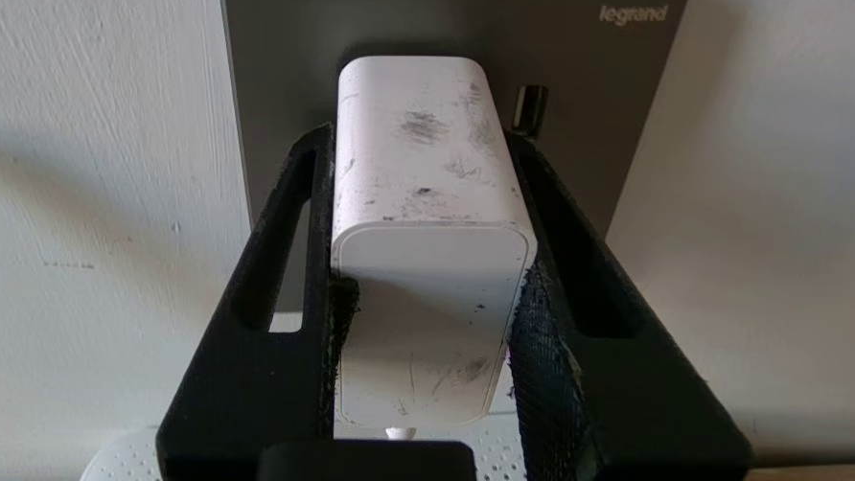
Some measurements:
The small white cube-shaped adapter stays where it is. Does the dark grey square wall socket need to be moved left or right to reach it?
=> Left
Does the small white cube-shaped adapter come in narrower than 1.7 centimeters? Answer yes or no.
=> No
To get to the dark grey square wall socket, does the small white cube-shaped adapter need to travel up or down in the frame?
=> Up
